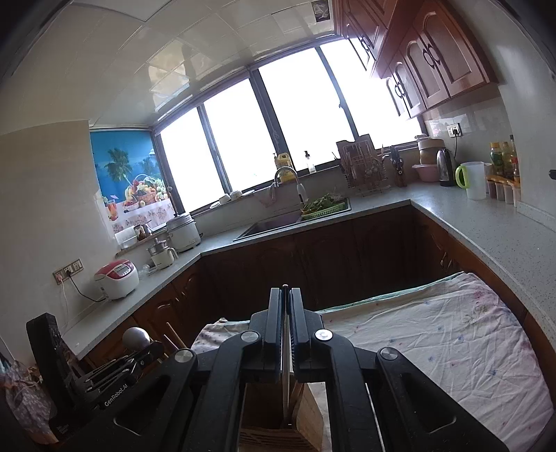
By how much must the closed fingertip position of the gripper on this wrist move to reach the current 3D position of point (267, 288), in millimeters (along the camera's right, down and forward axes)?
(-104, 300, 1302)

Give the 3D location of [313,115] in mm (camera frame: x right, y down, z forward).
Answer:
(273, -1066, 1634)

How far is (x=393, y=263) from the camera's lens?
1.145 metres

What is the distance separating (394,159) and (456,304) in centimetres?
121.0

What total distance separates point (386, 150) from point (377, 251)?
0.730 meters

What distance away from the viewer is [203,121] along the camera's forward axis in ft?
6.125

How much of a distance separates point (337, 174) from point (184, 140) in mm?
1675

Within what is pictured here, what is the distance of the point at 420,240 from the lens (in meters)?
0.958

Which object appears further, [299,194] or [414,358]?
[299,194]

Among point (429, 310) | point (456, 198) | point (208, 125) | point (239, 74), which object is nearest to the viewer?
point (429, 310)

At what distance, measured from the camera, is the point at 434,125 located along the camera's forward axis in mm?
1206

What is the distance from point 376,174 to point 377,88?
2.881ft

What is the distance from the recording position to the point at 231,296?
1.536 meters

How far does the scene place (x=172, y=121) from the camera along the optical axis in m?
1.911

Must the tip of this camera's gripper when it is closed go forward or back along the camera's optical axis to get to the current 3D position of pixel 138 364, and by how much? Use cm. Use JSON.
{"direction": "forward", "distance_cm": 2.2}

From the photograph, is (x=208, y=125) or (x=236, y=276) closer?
(x=236, y=276)

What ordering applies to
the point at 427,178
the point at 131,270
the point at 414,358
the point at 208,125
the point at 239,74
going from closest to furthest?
the point at 414,358
the point at 131,270
the point at 427,178
the point at 239,74
the point at 208,125

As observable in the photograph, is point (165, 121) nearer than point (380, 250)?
No

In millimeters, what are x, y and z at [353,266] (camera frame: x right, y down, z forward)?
(425, 168, 1224)

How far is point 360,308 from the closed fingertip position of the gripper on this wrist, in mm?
401

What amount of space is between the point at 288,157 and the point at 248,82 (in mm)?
911

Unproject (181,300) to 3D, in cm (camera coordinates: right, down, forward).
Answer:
(-63.7, 39.0, 121.2)

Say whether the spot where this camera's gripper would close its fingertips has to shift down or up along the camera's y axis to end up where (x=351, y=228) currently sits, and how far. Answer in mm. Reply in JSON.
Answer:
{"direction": "up", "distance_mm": 94}

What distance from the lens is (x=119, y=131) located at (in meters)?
1.502

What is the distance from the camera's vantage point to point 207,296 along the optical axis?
1440 mm

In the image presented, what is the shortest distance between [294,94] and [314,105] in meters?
0.215

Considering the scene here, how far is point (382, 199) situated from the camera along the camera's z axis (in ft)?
3.859
